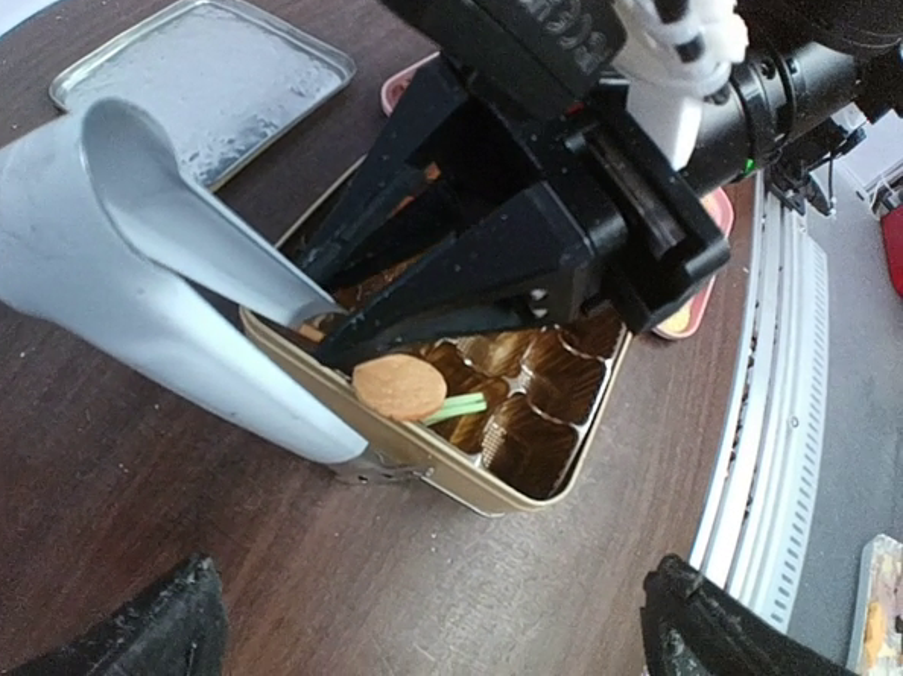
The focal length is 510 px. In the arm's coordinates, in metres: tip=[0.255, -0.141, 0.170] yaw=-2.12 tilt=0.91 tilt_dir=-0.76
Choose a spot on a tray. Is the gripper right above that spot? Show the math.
Tray: pixel (225, 75)
Spot straight below the gripper: (351, 571)
Offset right in the image ≈ -0.127 m
Offset up in the image ≈ 0.330 m
Image right, in the arm's axes = (cos(yaw), sin(yaw)) = (cos(-2.12), sin(-2.12)) = (-0.522, -0.853)
Image up, in the arm's axes = (-sin(yaw), cos(yaw)) = (0.853, -0.522)
Move = offset right × image right + offset up × image up = -0.127 × (-0.522, -0.853) + 0.330 × (0.853, -0.522) = (0.348, -0.064) m
Target = tip + move = (0.255, -0.141) + (0.348, -0.064) = (0.603, -0.205) m
Length of the move = √(0.348² + (-0.064)²) = 0.354 m
Lined up (within 0.02 m)? 0.354 ≥ 0.02, so no
